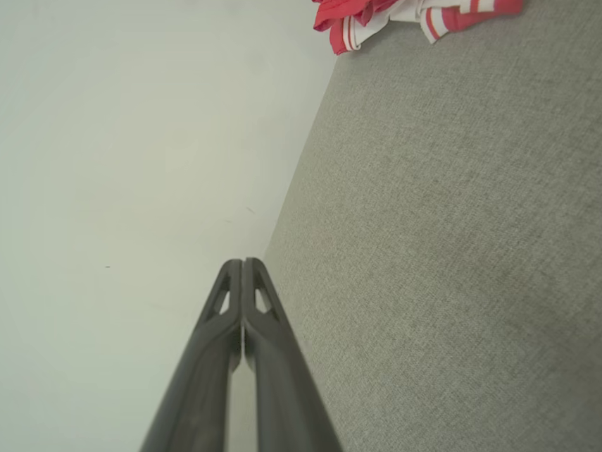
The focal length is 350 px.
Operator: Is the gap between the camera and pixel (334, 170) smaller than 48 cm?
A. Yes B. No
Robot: A. Yes
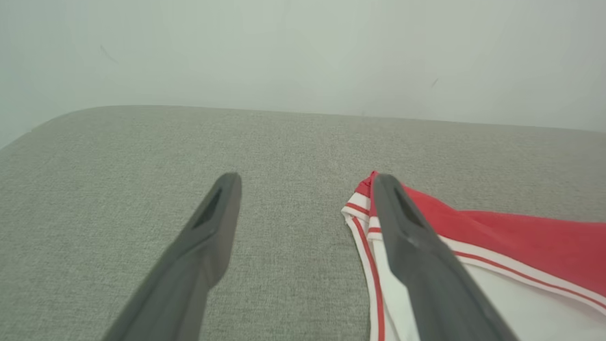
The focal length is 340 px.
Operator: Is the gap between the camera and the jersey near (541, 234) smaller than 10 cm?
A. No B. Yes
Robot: A. No
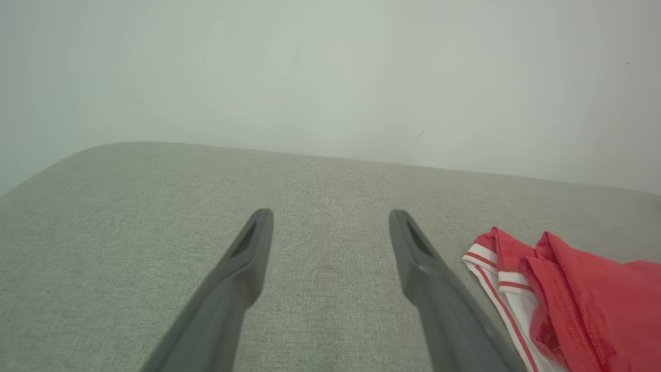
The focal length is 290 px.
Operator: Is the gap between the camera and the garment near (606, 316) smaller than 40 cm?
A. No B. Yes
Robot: B. Yes
